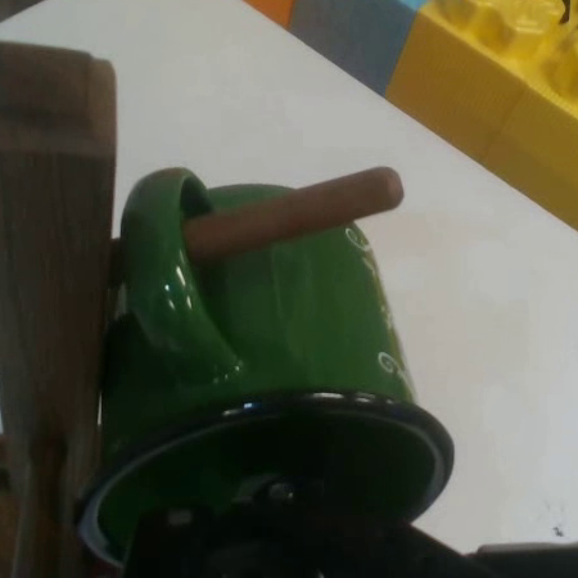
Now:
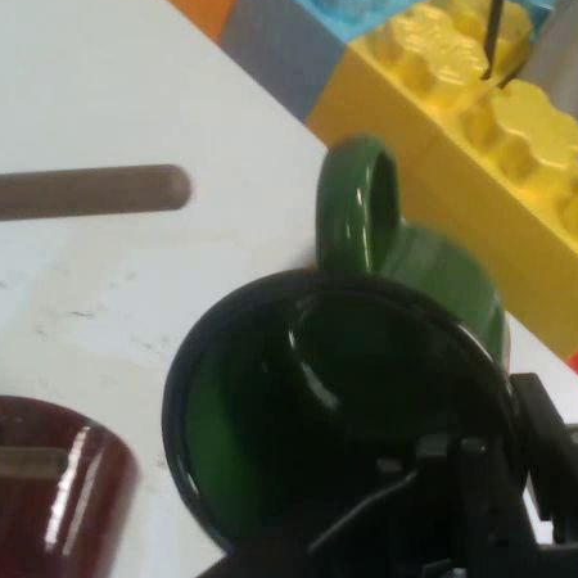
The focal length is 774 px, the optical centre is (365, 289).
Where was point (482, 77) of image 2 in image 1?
[560, 21]
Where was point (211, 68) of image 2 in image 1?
[289, 59]
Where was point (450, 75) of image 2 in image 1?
[526, 24]
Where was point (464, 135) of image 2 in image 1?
[549, 85]
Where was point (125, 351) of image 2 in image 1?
hidden
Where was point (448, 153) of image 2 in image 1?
[535, 106]
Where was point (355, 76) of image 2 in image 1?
[428, 42]
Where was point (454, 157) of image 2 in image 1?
[541, 109]
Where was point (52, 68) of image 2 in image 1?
[140, 84]
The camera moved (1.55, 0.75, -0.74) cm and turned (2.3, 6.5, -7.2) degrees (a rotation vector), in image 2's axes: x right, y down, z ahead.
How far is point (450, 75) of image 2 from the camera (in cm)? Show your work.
In image 1: (526, 24)
Lens distortion: small
Corrected for the turn = (526, 24) rotated by (-2.3, -6.5, 7.2) degrees = (464, 79)
Disparity in x = 464 − 450 = 14 px
Pixels from centre = 464 − 365 = 99 px
Depth = (focal length × move right − pixels from centre × move ahead) / disparity = (774 × 1.55 − 99 × (-0.74)) / 14 = (1199.7 − (-73.26)) / 14 = 1272.96 / 14 = 90.9 cm
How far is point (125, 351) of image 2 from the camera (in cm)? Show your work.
In image 1: hidden, so can't triangulate
Depth by eye ≈ 46.1 cm
